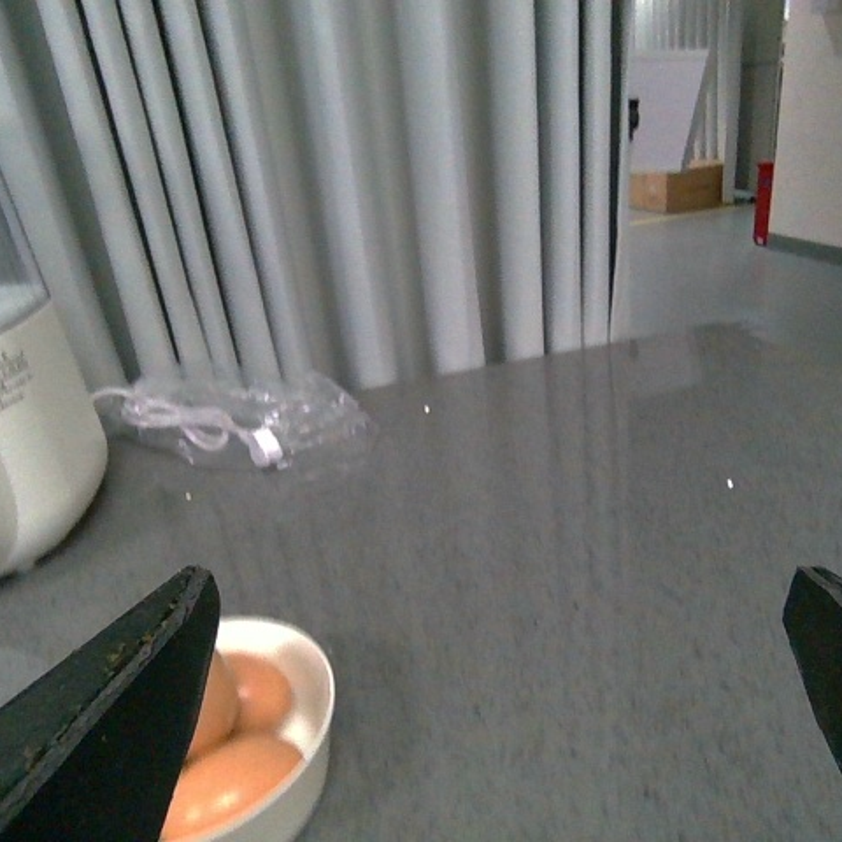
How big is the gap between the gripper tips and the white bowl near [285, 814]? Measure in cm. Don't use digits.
twenty-two centimetres
